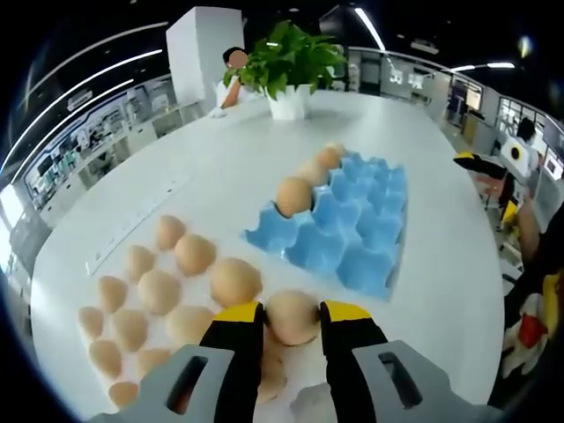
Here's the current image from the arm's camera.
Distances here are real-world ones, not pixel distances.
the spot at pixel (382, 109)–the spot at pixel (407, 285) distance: 96.7 cm.
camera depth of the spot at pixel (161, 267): 14.9 cm.
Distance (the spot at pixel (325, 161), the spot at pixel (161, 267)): 24.2 cm.
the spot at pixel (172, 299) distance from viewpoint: 12.0 cm.
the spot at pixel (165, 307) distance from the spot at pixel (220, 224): 14.3 cm.
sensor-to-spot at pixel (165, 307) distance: 11.2 cm.
